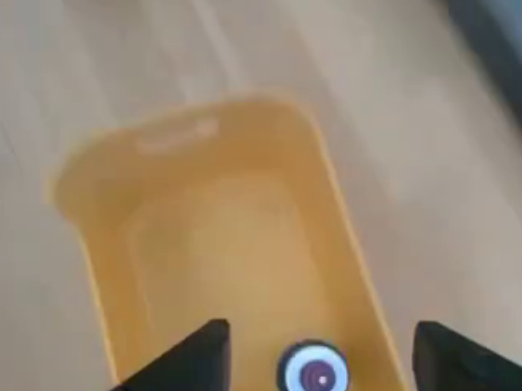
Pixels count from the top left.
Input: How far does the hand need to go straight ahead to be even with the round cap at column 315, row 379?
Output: about 9.0 cm
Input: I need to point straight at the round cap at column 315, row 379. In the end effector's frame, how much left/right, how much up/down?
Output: right: 0.9 cm; down: 6.8 cm
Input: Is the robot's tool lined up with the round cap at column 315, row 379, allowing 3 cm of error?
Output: no
